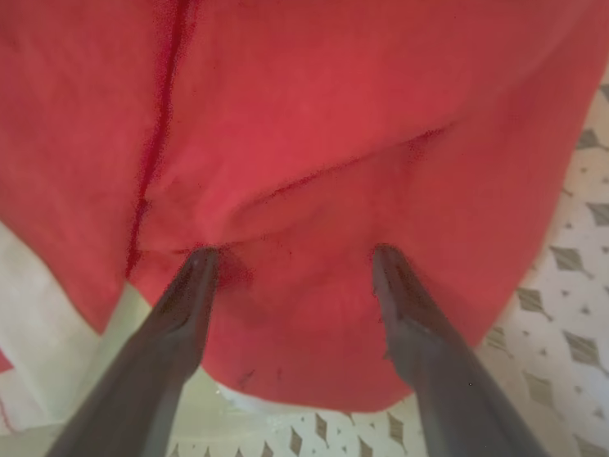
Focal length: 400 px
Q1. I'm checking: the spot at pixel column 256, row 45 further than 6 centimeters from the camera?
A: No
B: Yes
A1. B: Yes

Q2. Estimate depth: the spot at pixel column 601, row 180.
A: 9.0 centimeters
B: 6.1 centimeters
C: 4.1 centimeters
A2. A: 9.0 centimeters

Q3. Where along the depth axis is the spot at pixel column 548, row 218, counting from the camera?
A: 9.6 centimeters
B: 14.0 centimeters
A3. A: 9.6 centimeters

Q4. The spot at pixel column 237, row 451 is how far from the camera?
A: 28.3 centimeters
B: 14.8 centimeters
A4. B: 14.8 centimeters

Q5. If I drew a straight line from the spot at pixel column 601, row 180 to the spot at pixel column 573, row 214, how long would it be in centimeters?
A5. 1.0 centimeters

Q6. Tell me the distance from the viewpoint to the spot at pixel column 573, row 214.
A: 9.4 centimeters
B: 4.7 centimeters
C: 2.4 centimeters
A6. A: 9.4 centimeters

